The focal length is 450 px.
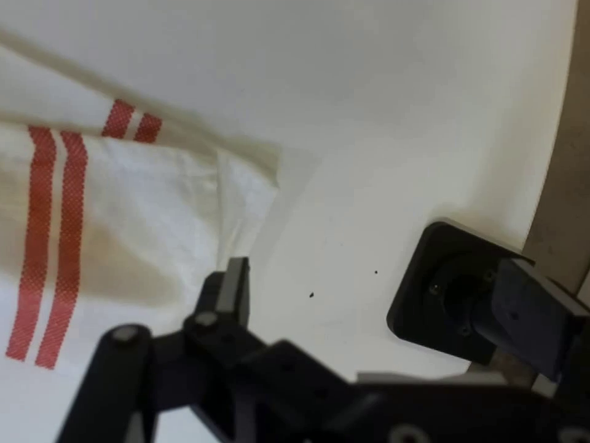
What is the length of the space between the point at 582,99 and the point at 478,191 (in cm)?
119.8

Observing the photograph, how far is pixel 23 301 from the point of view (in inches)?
8.78

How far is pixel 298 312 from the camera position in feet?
0.896

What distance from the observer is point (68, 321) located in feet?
0.766

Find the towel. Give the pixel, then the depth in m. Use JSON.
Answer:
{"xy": [138, 234], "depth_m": 0.236}

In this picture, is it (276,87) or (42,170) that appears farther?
(276,87)

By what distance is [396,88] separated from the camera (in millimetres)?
264

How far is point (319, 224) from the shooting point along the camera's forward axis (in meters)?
0.266

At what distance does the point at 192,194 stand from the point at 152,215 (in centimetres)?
2.3

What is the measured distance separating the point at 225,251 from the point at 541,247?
1.282 metres

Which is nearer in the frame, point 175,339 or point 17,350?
point 175,339

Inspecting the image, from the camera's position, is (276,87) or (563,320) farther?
(276,87)

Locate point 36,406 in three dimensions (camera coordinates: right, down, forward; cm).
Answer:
(-13.7, 9.8, 23.7)

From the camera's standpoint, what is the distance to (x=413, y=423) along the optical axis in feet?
0.245

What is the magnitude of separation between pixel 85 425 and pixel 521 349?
0.419 ft

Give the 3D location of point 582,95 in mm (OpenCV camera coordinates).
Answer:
(781, -341, 1241)

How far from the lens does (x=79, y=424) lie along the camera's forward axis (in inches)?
3.16

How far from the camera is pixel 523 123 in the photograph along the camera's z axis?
0.294 m
